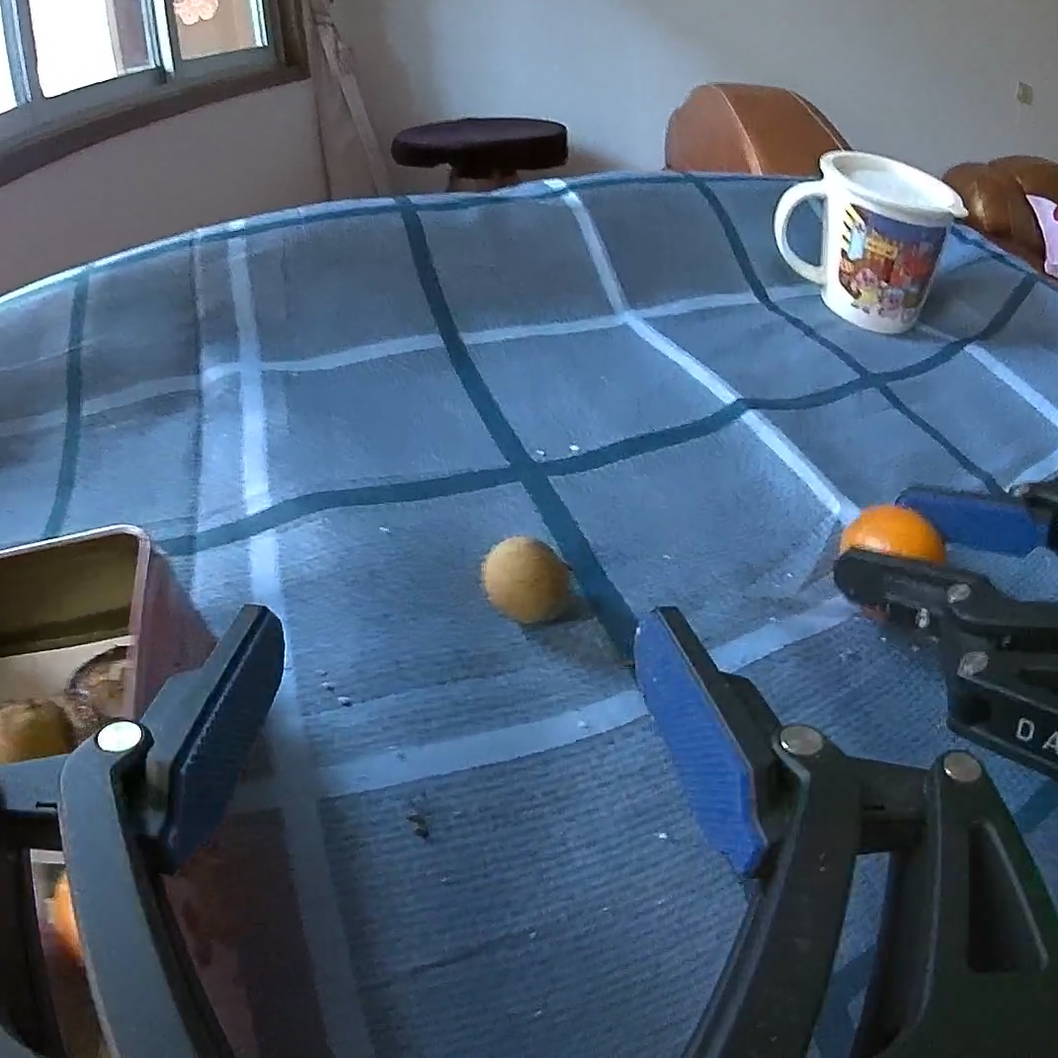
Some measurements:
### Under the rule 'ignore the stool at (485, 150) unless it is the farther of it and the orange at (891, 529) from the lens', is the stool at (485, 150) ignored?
No

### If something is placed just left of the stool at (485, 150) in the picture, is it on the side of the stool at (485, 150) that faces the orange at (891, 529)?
No

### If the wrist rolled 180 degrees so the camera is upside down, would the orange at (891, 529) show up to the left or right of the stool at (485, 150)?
Left

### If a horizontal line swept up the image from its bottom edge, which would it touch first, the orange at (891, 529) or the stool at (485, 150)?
The orange

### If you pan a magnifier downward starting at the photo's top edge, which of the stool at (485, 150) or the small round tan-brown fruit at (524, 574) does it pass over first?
The stool

